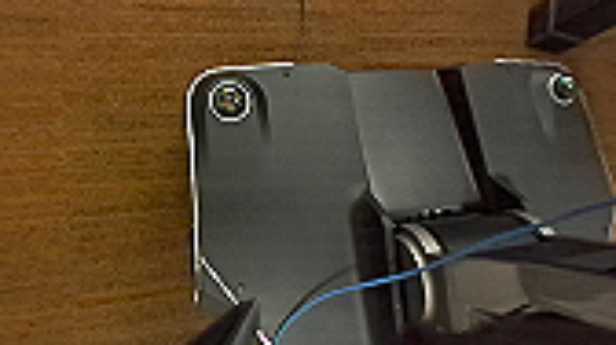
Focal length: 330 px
How much distance separates the camera from pixel (423,211)? Report lengths in mm. -> 487 mm
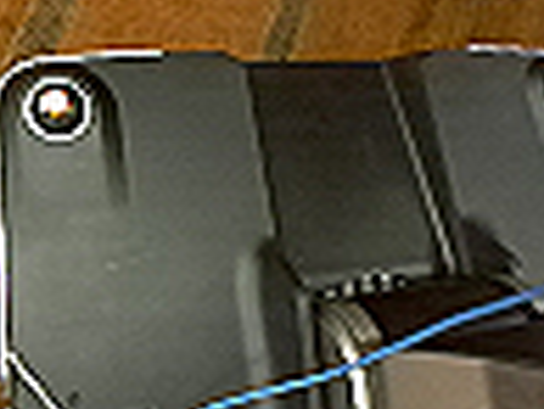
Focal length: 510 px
How much distance separates the camera from pixel (311,344)? Report lengths in mm. -> 387 mm
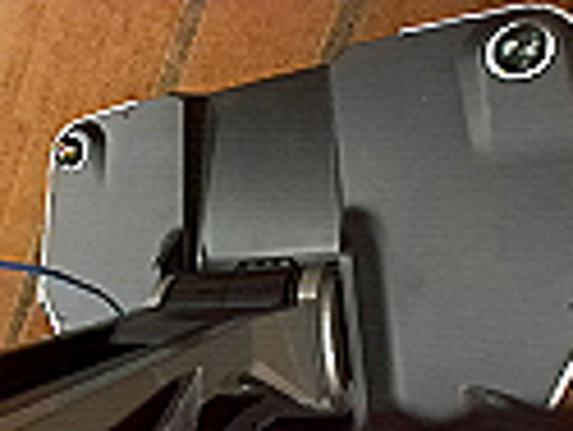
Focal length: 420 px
How much distance separates the camera from pixel (194,25)? Report lengths in mm. -> 837 mm
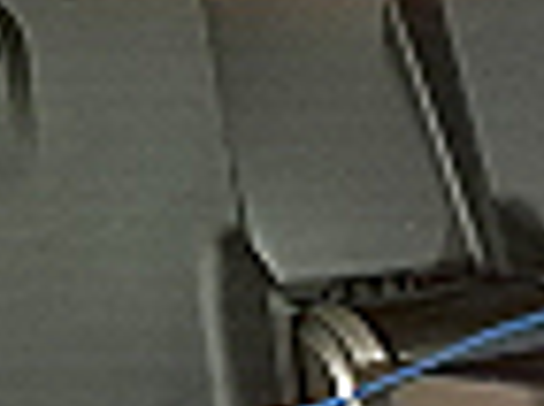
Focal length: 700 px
How much distance separates the camera from pixel (195,49)? Report lengths in mm. -> 466 mm
